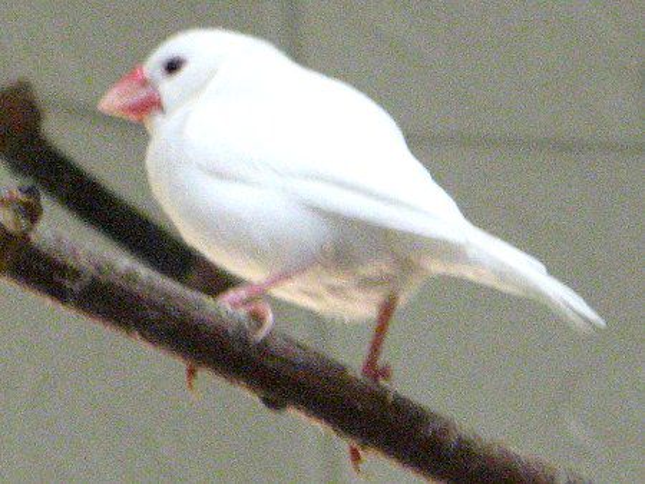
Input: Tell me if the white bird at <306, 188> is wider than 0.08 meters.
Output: no
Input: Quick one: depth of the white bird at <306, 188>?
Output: around 0.460 meters
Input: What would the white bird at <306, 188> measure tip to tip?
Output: around 0.132 meters
